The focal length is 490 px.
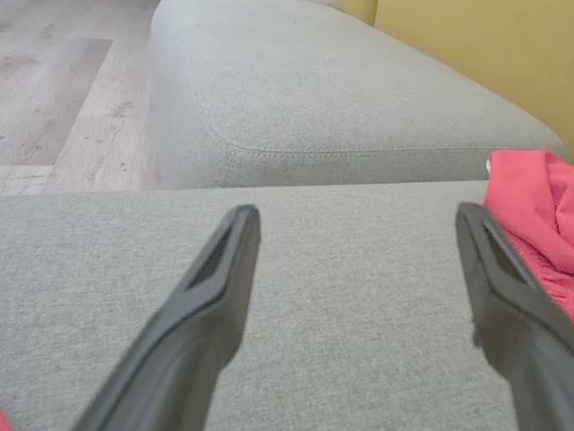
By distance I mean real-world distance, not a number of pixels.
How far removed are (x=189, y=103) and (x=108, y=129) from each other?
736mm

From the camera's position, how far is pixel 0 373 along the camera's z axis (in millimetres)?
217

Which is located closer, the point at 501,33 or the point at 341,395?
the point at 341,395

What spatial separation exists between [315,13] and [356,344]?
1129mm

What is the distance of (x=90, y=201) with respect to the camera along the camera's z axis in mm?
366

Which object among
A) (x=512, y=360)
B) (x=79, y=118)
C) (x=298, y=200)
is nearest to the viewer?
(x=512, y=360)

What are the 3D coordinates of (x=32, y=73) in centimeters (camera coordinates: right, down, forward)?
(-81.8, -46.4, 168.2)

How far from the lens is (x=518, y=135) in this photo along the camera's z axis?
2.174 feet

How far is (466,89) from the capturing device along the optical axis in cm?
78.0

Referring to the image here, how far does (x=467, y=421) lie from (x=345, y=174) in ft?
1.29

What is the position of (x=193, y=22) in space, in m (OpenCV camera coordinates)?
(-0.191, -0.398, 1.026)

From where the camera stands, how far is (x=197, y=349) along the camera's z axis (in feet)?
0.25

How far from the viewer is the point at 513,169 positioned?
13.53 inches

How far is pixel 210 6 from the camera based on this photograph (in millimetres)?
1132

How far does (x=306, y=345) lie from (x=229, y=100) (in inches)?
18.13

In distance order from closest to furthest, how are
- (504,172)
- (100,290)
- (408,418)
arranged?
(408,418) → (100,290) → (504,172)

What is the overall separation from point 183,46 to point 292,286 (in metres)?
0.74

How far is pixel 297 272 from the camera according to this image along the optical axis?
0.28 metres

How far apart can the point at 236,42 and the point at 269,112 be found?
31.0 centimetres

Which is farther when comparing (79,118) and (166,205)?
(79,118)

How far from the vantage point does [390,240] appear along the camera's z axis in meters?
0.32

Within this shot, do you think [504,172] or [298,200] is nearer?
[504,172]

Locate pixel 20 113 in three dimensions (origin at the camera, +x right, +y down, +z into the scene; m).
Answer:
(-0.701, -0.273, 1.389)
